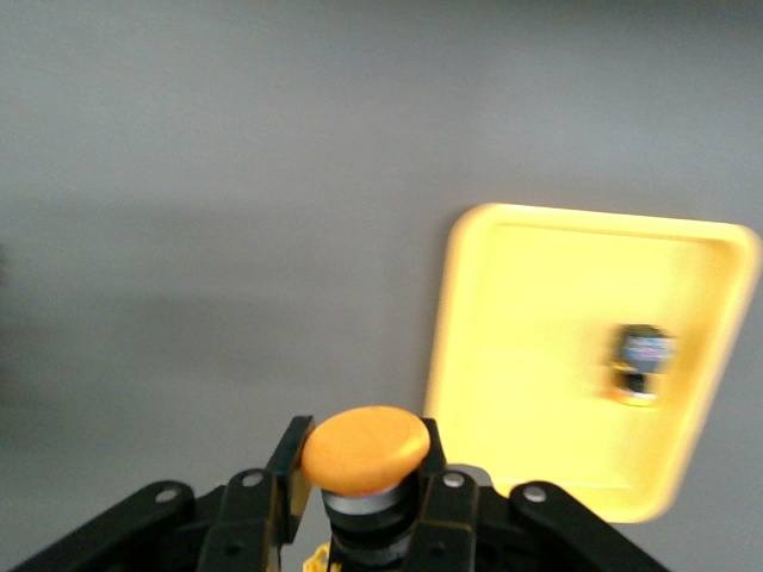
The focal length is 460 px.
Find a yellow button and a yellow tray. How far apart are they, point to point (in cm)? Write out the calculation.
Yellow button: pixel (364, 449), depth ≈ 12.7 cm
Yellow tray: pixel (541, 285), depth ≈ 42.8 cm
Difference in the image plane ≈ 15.9 cm
Depth difference = 42.8 - 12.7 = 30.1 cm
Total distance = √(difference in the image plane² + depth difference²) = √(15.9² + 30.1²) = 34.0 cm
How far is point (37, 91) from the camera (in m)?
0.367
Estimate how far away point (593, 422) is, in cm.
48.3
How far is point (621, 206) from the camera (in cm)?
40.6
